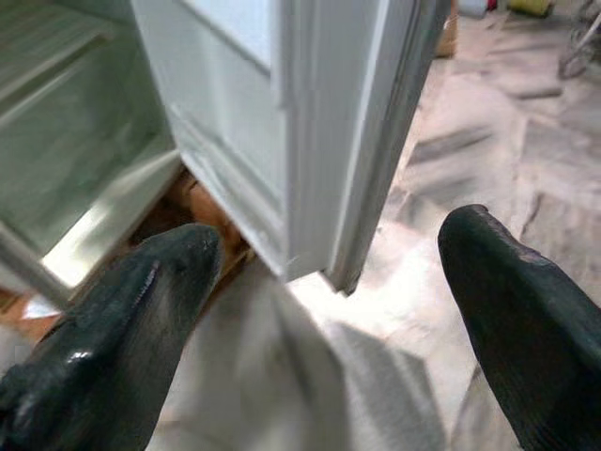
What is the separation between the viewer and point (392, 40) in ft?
0.950

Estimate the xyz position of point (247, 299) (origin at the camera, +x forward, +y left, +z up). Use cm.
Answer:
(85.6, 12.0, -17.6)

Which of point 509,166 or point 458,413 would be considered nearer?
point 458,413

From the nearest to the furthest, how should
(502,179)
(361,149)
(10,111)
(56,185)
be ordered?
(361,149)
(10,111)
(56,185)
(502,179)

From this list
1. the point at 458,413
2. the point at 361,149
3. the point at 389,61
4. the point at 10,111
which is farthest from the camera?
the point at 458,413

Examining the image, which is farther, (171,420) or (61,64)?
(171,420)

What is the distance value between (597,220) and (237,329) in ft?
3.261

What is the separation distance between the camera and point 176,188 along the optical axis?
0.753m

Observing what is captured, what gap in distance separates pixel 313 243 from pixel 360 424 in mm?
431

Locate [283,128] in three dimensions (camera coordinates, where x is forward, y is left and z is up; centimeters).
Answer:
(34.6, 1.6, 8.5)

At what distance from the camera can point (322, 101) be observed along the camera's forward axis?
12.99 inches

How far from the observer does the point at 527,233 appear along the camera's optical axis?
988 mm

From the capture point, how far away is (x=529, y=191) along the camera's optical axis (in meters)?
1.079

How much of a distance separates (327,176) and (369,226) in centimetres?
10.5

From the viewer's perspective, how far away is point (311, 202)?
43.0 centimetres

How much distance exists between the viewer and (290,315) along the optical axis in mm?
838

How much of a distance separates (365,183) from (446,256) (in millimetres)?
320

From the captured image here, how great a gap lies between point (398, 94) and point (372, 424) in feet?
2.080

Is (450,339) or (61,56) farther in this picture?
(450,339)

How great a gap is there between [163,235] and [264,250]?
47.4cm

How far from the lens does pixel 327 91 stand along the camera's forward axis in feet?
1.057

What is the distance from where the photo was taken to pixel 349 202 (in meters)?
0.433

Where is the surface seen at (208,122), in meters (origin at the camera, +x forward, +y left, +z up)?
(0.529, 0.129, 0.137)
